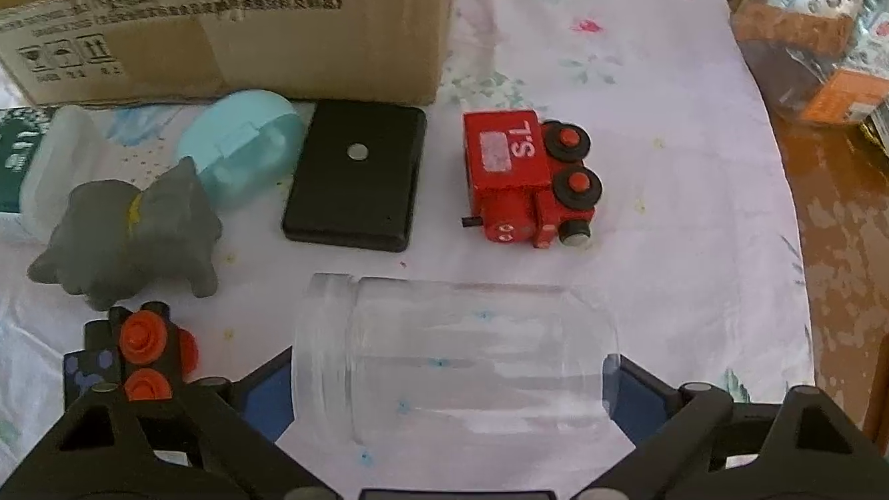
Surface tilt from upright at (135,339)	88°
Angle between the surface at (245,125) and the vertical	89°
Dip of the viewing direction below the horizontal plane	66°
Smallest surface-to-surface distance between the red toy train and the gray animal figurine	9.3 cm
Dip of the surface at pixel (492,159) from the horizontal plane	4°
